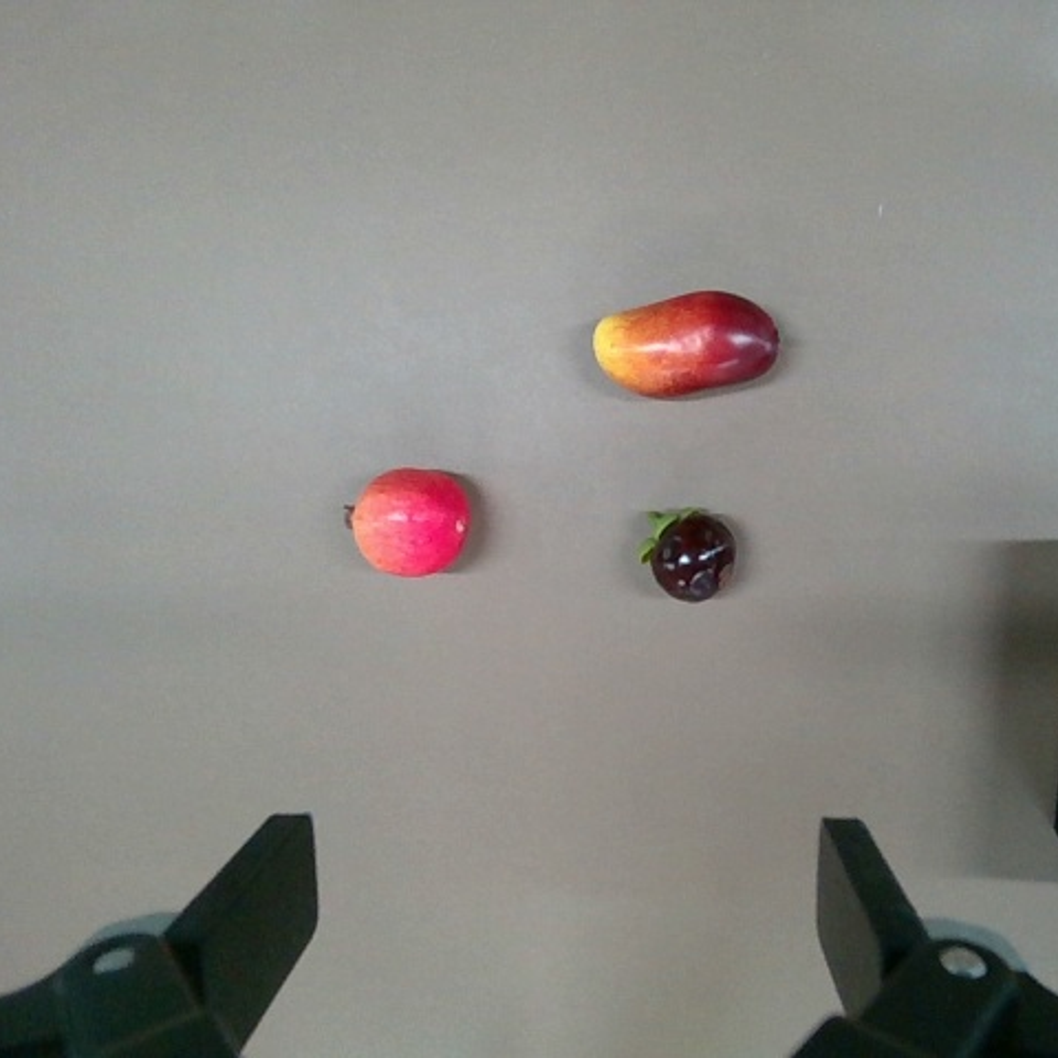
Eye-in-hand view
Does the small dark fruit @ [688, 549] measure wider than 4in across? no
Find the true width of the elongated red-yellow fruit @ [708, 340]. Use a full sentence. The breadth of the elongated red-yellow fruit @ [708, 340] is about 2.4in.
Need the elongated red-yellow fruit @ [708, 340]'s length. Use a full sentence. The span of the elongated red-yellow fruit @ [708, 340] along its longest direction is 4.6in.
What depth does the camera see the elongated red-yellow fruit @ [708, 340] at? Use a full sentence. Measured from the camera, the elongated red-yellow fruit @ [708, 340] is 21.5in away.
